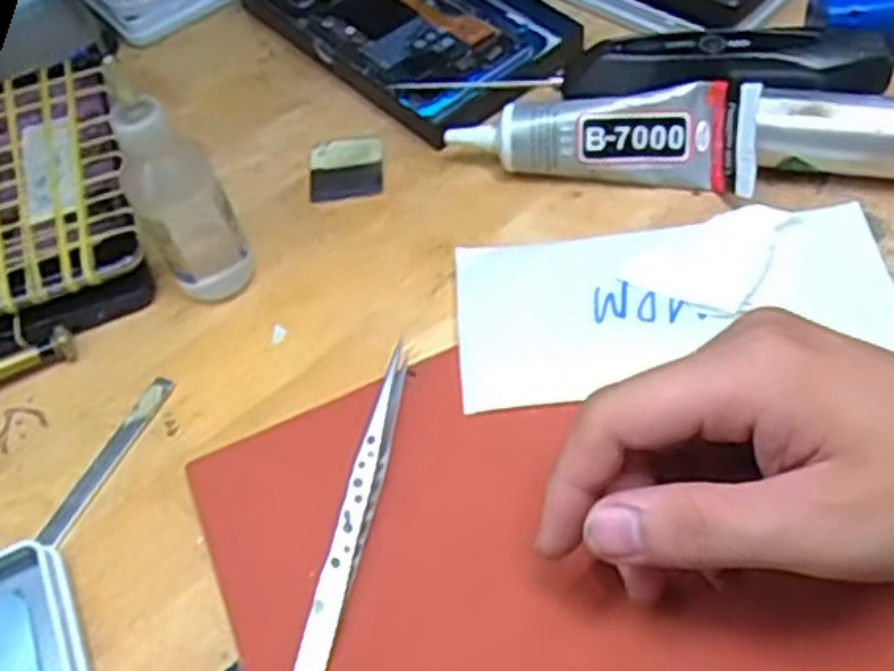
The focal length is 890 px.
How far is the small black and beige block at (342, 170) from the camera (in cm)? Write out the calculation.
Endpoints: (309, 170), (383, 170)
Actual span ≈ 3.6 cm
Apparent span = 383 - 309 = 74 px
Distance = focal length · actual span / apparent span = 890 · 3.6 / 74 = 43.3 cm
